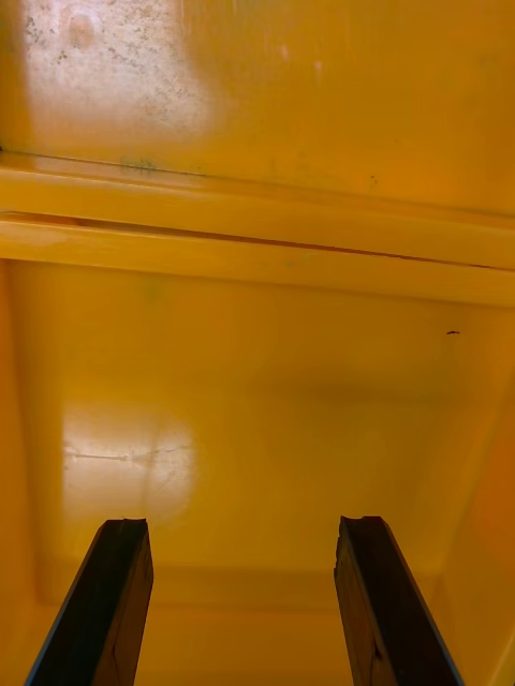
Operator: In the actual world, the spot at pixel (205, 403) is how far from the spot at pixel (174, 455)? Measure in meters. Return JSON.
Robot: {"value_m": 0.043}
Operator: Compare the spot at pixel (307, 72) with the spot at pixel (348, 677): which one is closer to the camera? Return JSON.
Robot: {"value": "spot at pixel (307, 72)"}
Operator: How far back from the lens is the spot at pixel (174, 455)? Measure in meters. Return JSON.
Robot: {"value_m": 0.271}
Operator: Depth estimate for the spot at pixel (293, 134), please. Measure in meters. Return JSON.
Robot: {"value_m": 0.207}
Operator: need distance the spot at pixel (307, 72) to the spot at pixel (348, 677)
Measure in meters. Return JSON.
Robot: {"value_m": 0.383}
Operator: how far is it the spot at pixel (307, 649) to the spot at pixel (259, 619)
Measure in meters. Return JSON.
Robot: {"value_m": 0.040}
